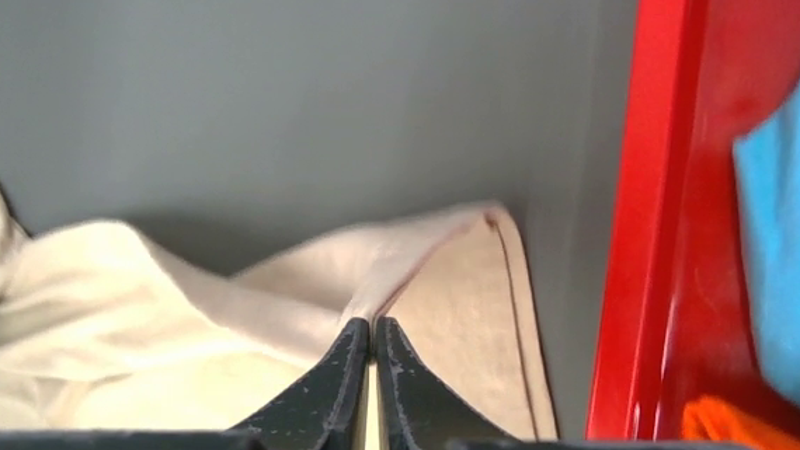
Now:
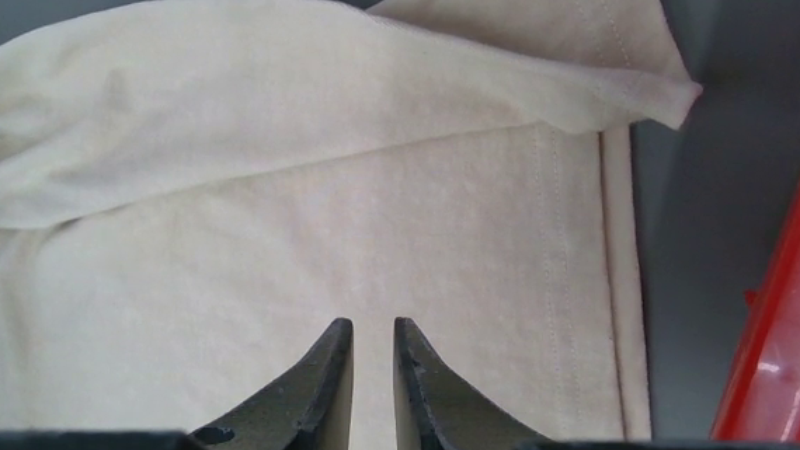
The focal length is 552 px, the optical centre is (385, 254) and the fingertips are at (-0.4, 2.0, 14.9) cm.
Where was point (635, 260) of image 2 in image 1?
[546, 391]
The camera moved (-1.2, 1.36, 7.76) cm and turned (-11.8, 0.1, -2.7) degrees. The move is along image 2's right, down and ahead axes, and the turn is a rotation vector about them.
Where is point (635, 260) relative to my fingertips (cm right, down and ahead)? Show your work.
Same point in image 1: (546, 391)
Lens distortion: small
Corrected for the turn = (546, 391) rotated by (11.8, -0.1, 2.7) degrees = (536, 282)
Disparity in x = 536 - 635 = -99 px
Pixels from centre = 536 - 385 = 151 px
Depth = (focal length * move right - pixels from centre * move ahead) / disparity = (552 * (-1.2) - 151 * 7.76) / (-99) = (-662.4 - 1171.76) / (-99) = -1834.16 / (-99) = 18.5 cm
Right of the camera = (x - centre x) * depth / focal length = (635 - 385) * 18.5 / 552 = 8.4 cm
Down from the camera = (y - centre y) * depth / focal length = (260 - 254) * 18.5 / 552 = 0.2 cm
Offset = (right, down, depth) - fingertips = (8.4, 0.2, 18.5) - (-0.4, 2.0, 14.9) = (8.8, -1.8, 3.6) cm
If I closed now, would that point be between the fingertips? no
